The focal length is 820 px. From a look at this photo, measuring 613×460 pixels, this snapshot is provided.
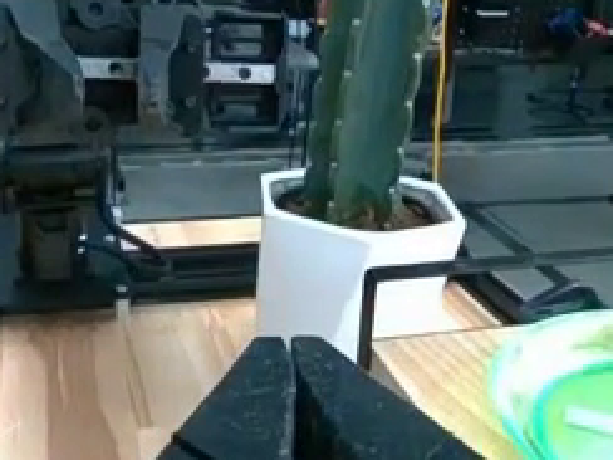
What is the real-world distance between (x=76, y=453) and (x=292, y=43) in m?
0.281

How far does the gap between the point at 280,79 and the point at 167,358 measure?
11.37 inches

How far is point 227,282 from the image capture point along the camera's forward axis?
2.314 feet

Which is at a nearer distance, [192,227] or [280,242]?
[280,242]

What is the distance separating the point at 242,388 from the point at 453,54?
234.3cm

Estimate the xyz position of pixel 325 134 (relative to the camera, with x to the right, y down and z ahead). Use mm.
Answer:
(10, -61, 523)

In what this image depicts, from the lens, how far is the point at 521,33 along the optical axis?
2350 millimetres

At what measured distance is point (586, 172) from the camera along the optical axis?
387.2 centimetres

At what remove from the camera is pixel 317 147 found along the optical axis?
0.529 meters

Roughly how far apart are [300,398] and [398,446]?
1.6 cm

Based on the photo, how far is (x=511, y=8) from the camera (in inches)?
90.12

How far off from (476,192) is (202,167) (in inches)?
45.93

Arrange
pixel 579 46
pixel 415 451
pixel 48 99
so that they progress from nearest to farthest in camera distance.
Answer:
1. pixel 415 451
2. pixel 48 99
3. pixel 579 46

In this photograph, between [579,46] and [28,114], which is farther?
[579,46]

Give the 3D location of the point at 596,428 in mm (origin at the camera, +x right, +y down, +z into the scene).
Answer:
(104, 72, 307)

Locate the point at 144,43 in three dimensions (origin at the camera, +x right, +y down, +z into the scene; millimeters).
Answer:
(-68, -77, 334)

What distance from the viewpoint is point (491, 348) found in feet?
1.177

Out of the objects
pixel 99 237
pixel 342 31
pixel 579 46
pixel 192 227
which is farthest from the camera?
pixel 579 46

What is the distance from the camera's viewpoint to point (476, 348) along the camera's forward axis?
35.7 centimetres

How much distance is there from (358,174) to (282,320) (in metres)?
0.107

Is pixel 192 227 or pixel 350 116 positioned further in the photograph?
pixel 192 227

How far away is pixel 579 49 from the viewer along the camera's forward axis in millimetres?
2407

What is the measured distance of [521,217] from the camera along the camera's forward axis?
3291mm
